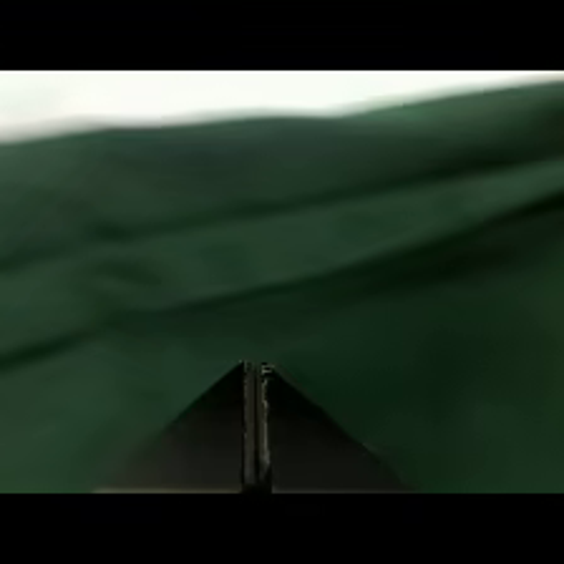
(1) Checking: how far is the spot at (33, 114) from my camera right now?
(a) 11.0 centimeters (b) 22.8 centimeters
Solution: b
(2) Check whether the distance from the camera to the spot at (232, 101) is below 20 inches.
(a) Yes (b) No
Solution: a
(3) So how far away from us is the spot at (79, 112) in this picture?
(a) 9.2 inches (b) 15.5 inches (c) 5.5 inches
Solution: a
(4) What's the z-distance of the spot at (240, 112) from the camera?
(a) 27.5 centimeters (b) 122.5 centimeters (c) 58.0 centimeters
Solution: a
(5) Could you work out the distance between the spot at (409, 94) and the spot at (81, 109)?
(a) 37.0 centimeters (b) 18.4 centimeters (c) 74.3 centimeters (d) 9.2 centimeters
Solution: b
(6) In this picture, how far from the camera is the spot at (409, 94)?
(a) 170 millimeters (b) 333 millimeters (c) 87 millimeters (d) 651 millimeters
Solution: b
